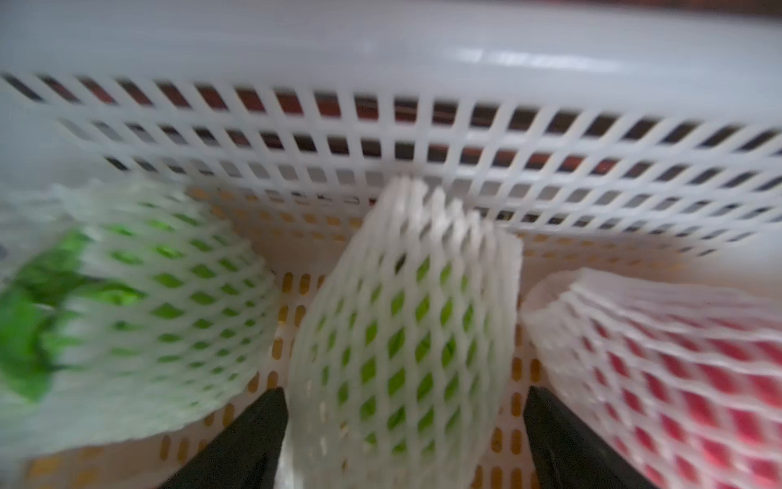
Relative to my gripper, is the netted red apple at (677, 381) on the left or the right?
Right!
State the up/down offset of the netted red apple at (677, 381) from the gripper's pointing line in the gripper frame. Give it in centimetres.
Approximately 2.0 centimeters up.
